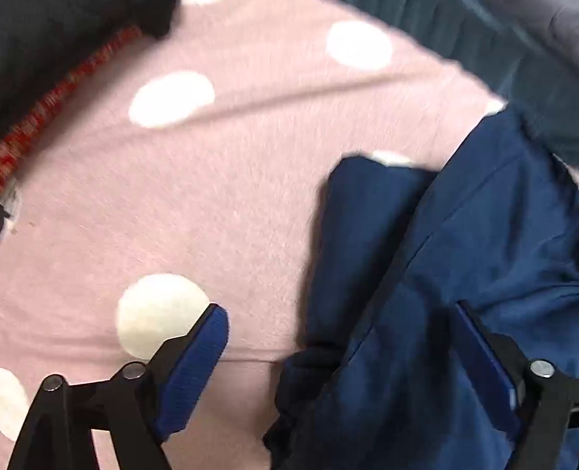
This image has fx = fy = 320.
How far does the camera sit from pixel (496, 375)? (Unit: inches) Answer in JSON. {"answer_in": 2.8}
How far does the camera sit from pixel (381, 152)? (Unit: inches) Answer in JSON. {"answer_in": 10.5}
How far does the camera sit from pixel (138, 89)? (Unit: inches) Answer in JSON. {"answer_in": 10.0}
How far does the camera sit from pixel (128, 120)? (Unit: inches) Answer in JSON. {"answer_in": 9.7}
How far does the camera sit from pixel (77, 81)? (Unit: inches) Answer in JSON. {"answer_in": 9.8}
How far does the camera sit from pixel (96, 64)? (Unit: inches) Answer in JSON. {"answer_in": 10.0}
